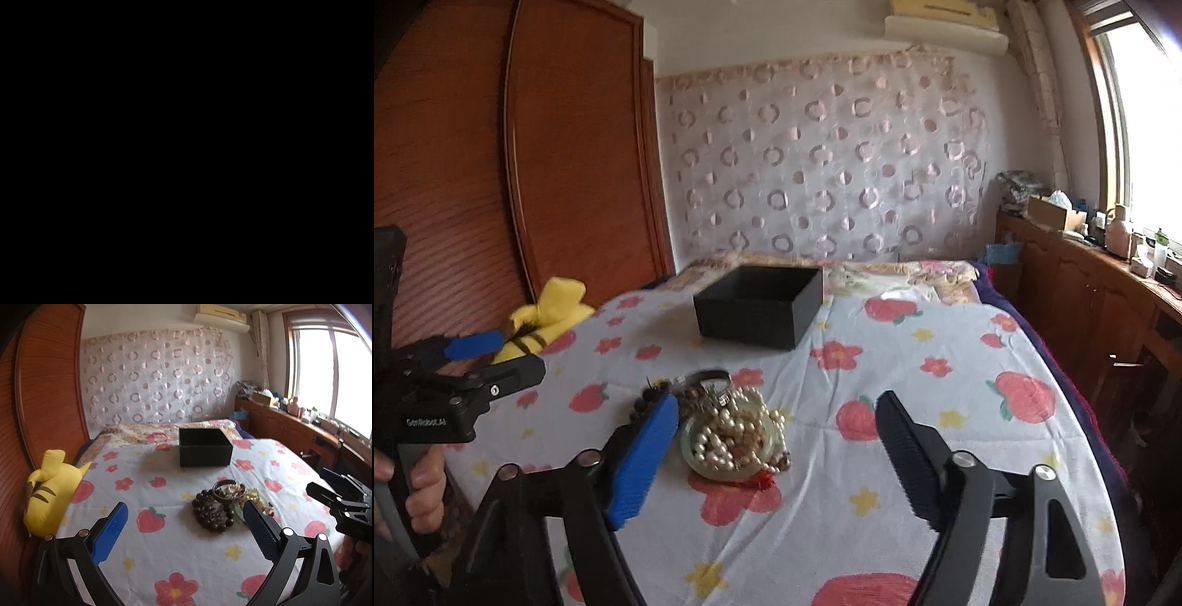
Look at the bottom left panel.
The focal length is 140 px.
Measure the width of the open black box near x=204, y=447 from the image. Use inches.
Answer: 4.9 in
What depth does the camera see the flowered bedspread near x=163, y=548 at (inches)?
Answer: 6.9 in
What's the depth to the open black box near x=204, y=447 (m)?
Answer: 0.320 m
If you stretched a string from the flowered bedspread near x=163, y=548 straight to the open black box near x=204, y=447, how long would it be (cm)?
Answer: 22.5 cm
